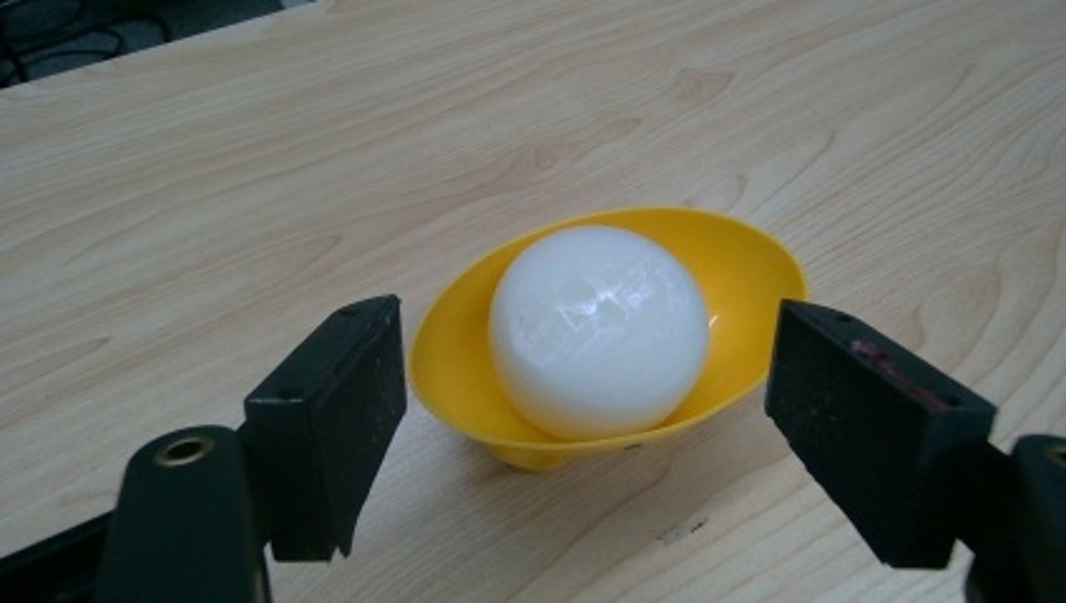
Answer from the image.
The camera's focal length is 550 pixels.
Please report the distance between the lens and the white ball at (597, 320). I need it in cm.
15.2

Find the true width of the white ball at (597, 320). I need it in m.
0.062

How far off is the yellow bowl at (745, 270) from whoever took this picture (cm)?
18.8

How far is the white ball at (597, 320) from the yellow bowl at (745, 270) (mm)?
68

